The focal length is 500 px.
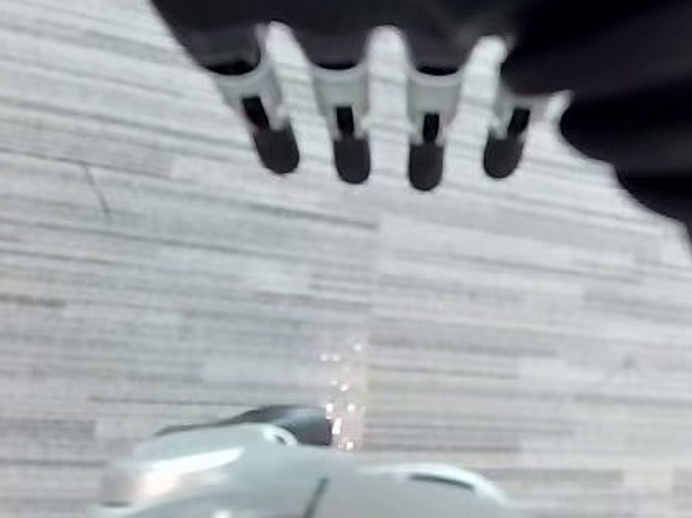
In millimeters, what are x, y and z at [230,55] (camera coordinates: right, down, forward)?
(-27, -48, 124)

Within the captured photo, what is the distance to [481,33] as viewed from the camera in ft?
0.247

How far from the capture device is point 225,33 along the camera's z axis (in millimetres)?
112

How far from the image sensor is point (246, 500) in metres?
0.095

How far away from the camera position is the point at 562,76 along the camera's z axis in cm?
6.1

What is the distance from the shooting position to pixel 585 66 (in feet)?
0.188

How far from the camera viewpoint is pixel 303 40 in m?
0.108

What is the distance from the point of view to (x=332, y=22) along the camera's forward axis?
0.284 feet

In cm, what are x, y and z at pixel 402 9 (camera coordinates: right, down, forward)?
(0.9, -3.9, 7.9)

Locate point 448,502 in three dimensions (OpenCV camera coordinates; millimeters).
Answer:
(12, 28, 56)

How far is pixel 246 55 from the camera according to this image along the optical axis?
12.9 centimetres

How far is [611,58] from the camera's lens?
0.055 metres
